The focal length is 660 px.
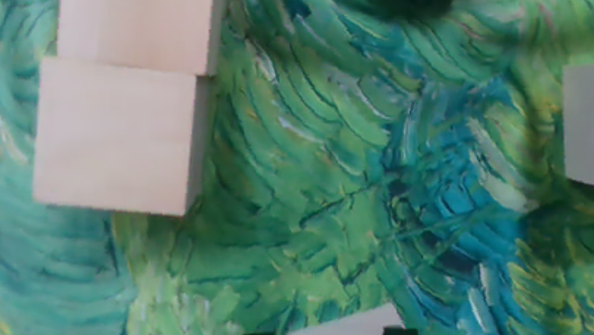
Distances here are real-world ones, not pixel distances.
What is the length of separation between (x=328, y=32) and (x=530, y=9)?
75mm

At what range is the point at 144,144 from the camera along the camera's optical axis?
19.1cm

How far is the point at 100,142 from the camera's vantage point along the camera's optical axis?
0.191 meters

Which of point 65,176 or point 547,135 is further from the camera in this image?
point 547,135

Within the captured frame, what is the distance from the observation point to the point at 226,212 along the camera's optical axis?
0.247 meters

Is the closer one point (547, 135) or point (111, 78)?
point (111, 78)

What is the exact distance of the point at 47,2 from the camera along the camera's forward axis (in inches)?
9.33

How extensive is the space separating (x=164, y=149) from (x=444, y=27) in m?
0.112

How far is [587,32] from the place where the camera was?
241mm

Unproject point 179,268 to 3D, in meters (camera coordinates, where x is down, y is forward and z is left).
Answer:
(0.037, 0.248, 0.043)

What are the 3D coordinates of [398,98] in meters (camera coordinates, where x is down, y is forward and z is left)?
(-0.026, 0.243, -0.038)

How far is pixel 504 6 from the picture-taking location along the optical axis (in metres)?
0.236

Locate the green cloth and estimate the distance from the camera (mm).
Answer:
[367, 179], 247 mm

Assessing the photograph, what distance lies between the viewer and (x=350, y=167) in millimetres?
246

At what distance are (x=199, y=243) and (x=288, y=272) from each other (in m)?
0.035

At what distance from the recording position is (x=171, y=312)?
24.7 cm

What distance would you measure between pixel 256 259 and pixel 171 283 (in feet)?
0.104
